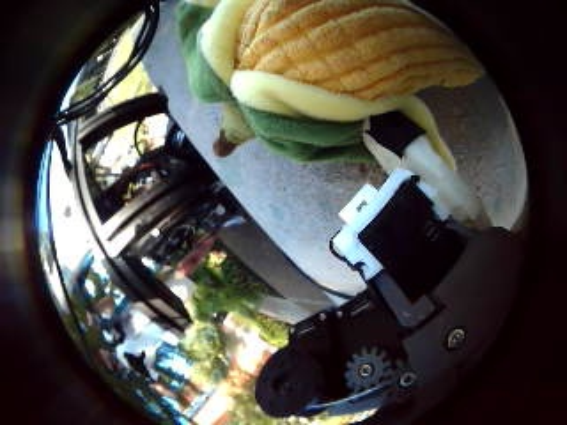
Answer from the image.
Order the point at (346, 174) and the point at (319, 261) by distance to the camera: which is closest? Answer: Should be the point at (346, 174).
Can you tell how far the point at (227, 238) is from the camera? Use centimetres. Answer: Looks like 151.2 cm.
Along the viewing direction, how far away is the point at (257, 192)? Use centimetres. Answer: Somewhere near 13.1 cm.
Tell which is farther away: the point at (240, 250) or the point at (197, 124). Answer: Looks like the point at (240, 250).
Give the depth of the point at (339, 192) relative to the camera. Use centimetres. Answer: Roughly 9.3 cm from the viewpoint.
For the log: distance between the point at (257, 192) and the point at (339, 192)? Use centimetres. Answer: Somewhere around 7.6 cm.
